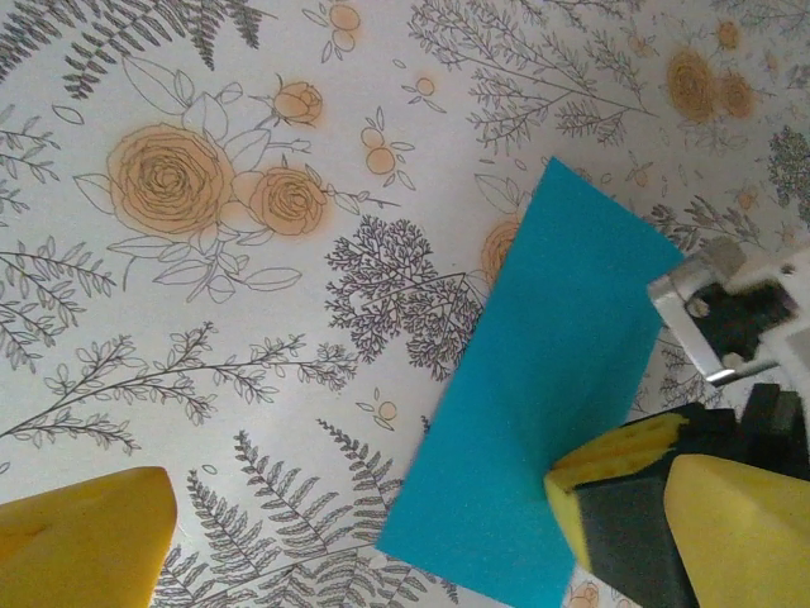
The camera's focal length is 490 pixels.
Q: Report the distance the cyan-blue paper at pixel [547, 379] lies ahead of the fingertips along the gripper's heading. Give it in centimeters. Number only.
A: 12.2
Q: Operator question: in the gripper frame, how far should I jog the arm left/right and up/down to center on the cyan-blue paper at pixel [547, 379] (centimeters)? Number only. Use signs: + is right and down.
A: 6.2, 6.0
